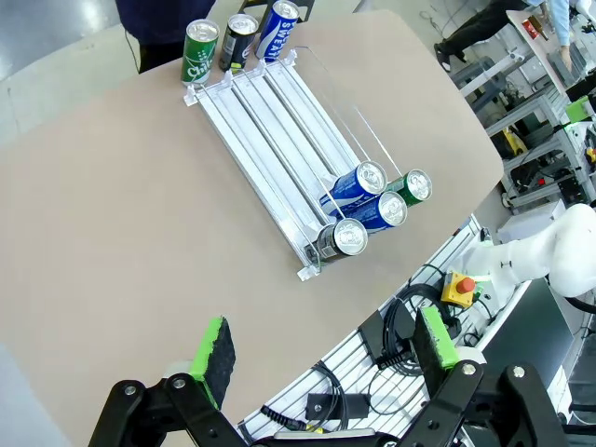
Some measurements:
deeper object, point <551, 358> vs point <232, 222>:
point <551, 358>
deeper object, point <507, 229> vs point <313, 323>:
point <507, 229>
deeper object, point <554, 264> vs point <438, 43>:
point <438, 43>
